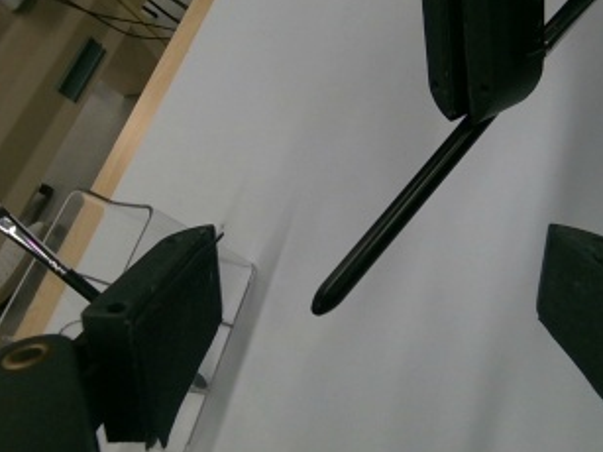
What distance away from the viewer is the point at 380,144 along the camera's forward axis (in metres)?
0.274

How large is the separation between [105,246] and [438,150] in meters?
0.211

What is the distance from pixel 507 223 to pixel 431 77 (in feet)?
0.350

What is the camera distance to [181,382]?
82 millimetres

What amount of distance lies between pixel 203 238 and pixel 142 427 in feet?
0.123

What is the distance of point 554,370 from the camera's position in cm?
16.9

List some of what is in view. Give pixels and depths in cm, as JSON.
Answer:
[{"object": "container", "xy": [87, 219], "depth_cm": 25.3}]

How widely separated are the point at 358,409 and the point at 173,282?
16.2 centimetres

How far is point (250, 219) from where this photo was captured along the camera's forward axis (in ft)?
1.024

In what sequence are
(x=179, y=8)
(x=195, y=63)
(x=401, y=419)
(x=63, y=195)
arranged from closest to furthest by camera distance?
1. (x=401, y=419)
2. (x=195, y=63)
3. (x=179, y=8)
4. (x=63, y=195)

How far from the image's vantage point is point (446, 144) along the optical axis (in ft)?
0.420

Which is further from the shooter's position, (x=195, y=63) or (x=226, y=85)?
(x=195, y=63)

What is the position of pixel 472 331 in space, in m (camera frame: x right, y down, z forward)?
(0.080, 0.049, 0.194)

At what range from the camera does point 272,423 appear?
23.3cm

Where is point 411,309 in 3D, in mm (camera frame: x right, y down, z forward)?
(57, 43, 215)

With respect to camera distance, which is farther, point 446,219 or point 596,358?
point 446,219

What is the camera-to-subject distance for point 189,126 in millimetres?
414

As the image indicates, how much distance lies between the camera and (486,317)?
0.193m
